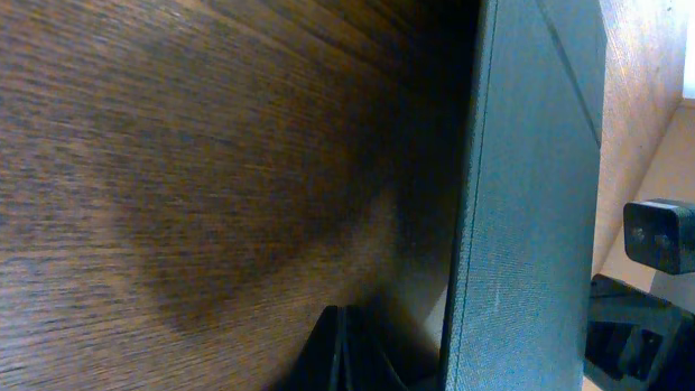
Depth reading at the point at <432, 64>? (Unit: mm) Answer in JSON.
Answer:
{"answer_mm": 137}
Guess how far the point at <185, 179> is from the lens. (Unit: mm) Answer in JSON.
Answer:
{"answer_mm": 87}
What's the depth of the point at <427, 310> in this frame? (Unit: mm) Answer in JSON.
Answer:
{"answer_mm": 207}
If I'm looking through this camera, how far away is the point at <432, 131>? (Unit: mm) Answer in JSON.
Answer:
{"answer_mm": 151}
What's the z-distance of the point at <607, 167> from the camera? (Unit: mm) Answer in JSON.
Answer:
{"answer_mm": 433}
